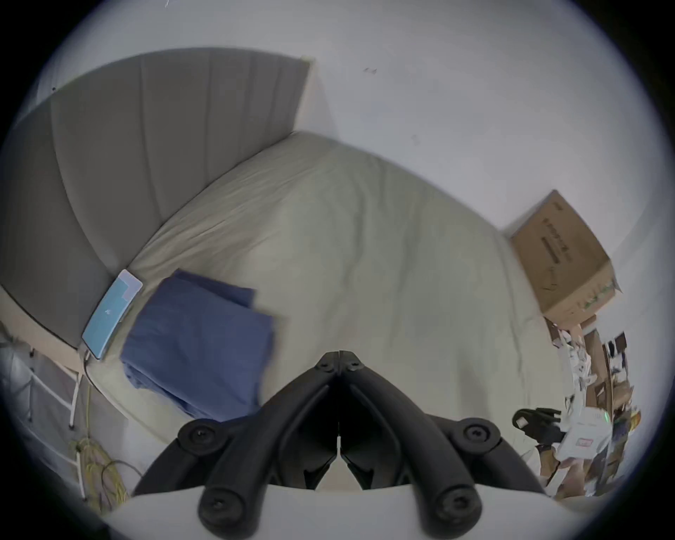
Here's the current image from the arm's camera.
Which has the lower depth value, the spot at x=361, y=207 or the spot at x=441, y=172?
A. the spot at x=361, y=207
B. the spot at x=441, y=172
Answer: A. the spot at x=361, y=207
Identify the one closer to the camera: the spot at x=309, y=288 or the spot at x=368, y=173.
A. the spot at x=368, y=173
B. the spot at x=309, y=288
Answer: B. the spot at x=309, y=288
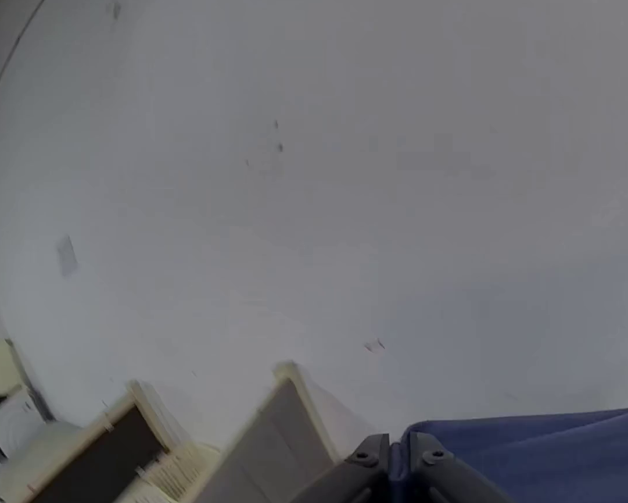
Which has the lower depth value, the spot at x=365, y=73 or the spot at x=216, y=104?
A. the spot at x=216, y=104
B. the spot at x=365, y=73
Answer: B. the spot at x=365, y=73
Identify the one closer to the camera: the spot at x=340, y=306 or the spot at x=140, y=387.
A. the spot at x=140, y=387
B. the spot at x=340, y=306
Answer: B. the spot at x=340, y=306
